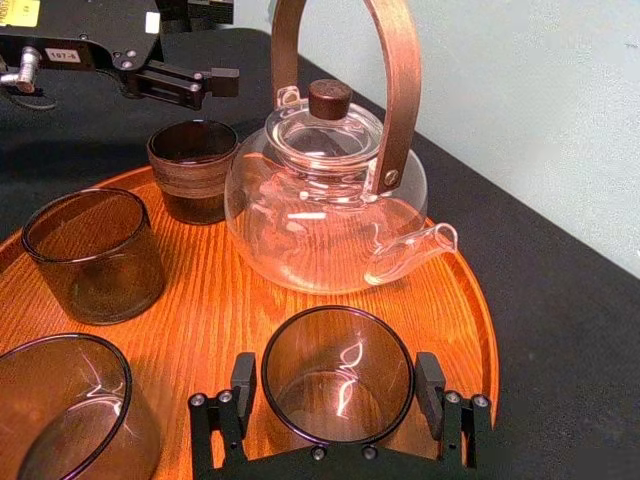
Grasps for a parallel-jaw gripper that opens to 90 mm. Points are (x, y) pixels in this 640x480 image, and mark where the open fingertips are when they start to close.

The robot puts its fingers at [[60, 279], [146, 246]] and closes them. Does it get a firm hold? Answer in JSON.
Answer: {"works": false, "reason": "too_narrow"}

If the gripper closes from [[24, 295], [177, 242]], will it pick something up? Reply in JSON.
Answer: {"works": true}

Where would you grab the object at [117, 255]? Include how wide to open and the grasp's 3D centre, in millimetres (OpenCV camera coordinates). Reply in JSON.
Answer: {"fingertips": [[22, 284], [170, 232]], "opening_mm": 88, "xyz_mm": [-139, 7, 248]}

